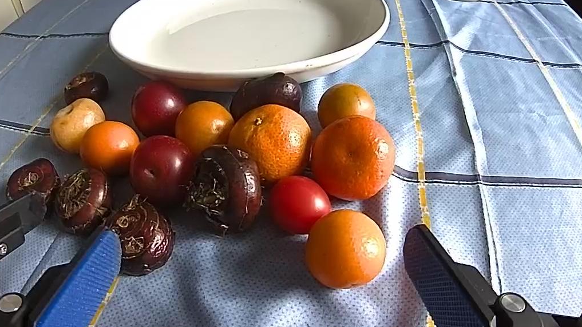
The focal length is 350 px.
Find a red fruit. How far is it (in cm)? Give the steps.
Location: (300, 203)
Endpoints: (276, 223), (317, 184)
Span in the image = √((317 − 276)² + (223 − 184)²) = 57 px
True span ≈ 2.8 cm
Depth = focal length × true span / span in the image = 350 × 2.8 / 57 = 17.2 cm
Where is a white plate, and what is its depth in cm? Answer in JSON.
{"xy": [210, 33], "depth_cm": 34.4}
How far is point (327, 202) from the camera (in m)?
0.168
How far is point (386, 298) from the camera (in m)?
0.144
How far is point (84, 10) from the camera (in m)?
0.467
